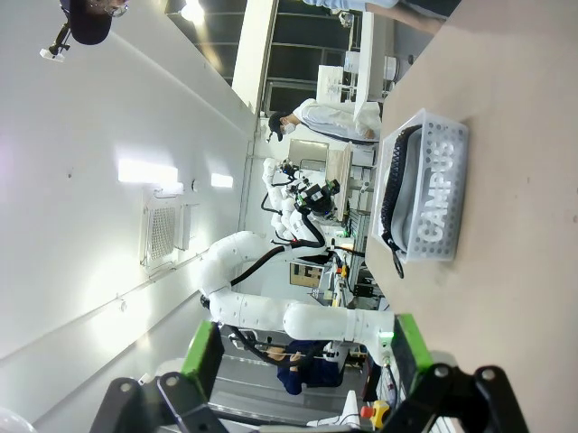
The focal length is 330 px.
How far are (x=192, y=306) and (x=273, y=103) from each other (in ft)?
12.849

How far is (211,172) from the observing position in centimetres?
439.4

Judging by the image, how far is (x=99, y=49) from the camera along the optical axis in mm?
1820

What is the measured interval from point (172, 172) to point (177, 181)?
0.158 m

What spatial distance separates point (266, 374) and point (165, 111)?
3241 millimetres

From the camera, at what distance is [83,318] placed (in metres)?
1.988

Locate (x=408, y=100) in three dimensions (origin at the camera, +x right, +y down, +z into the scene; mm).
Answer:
(305, -314, 759)

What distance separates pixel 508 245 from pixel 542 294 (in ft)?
0.262

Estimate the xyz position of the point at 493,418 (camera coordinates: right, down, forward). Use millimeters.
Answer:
(66, 63, 77)

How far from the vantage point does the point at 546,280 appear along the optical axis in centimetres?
21.3

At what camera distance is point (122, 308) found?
2.498 meters

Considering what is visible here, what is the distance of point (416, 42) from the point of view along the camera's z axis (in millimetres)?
1996

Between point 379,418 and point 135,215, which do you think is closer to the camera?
point 379,418

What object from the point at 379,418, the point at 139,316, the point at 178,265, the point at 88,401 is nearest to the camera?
the point at 379,418

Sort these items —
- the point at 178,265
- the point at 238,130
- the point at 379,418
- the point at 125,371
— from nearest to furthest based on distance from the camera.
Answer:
the point at 379,418, the point at 125,371, the point at 178,265, the point at 238,130

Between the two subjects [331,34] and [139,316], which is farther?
[331,34]

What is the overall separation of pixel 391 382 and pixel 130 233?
2.436 metres

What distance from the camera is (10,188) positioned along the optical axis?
1314 mm

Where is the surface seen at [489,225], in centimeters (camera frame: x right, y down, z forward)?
(23.2, 0.3, 33.0)

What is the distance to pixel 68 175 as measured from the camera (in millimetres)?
1792

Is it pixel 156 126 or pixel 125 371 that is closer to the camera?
pixel 125 371

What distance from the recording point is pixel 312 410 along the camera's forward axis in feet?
10.808

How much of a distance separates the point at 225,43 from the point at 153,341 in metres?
5.257
